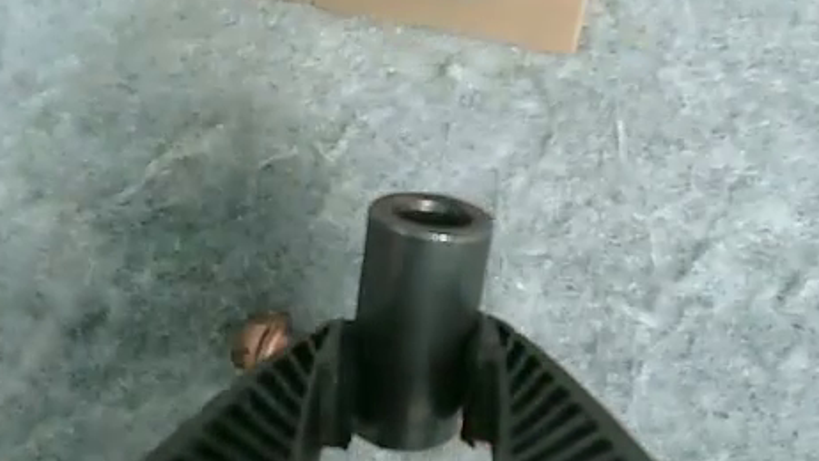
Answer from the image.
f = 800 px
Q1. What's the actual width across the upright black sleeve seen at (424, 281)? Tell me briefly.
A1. 1.9 cm or so.

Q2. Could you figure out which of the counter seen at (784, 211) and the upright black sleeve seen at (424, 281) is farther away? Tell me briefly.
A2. The counter, by depth.

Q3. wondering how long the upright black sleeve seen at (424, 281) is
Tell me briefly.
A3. I'd guess 4.1 cm.

